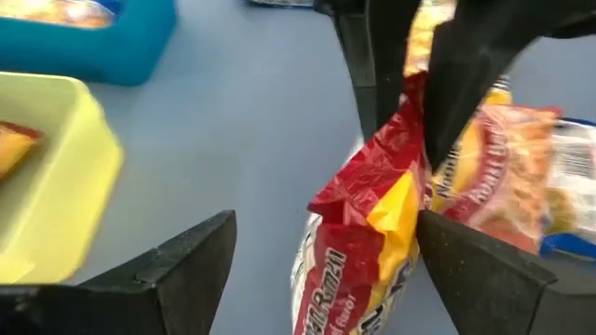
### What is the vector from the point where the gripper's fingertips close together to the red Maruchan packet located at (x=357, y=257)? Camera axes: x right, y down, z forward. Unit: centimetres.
(0.6, 0.6, -2.3)

